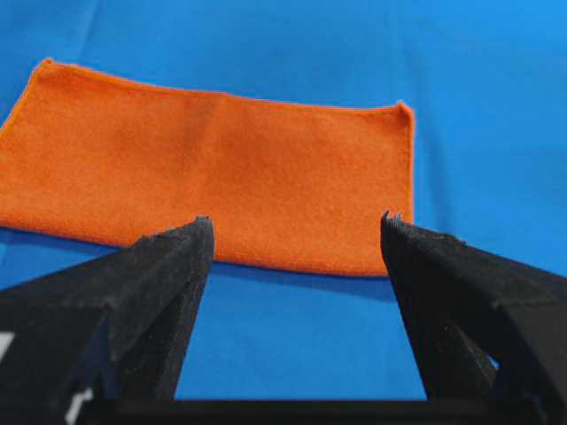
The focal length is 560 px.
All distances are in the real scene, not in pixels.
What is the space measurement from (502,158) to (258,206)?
0.186m

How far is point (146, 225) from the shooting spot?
14.37 inches

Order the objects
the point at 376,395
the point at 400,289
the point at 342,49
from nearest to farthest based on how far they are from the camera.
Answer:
the point at 400,289 < the point at 376,395 < the point at 342,49

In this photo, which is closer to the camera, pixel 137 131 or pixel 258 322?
pixel 258 322

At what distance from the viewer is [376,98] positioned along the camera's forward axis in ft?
1.458

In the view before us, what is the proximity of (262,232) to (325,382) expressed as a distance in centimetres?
10.0

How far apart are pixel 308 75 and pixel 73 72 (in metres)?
0.186

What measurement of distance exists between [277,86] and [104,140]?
0.141 meters

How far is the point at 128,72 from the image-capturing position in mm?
454

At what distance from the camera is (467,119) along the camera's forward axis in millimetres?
434

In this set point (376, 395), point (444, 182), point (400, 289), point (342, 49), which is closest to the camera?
point (400, 289)

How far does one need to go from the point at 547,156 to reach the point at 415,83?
0.380 feet

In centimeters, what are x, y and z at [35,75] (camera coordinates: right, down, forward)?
(-18.4, -10.3, 43.5)

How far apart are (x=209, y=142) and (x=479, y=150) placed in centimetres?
19.9

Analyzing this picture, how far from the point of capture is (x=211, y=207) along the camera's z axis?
14.54 inches

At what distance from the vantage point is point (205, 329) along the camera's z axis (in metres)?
0.326

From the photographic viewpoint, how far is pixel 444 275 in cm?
10.7

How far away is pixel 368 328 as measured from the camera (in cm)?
32.9

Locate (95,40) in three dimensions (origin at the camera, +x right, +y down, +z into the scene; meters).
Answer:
(-0.151, -0.143, 0.476)

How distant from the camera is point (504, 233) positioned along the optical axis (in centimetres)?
37.2

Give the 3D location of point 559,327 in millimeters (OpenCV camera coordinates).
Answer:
(39, 16, 77)

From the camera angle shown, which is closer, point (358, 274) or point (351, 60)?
point (358, 274)

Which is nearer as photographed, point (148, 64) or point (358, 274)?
point (358, 274)
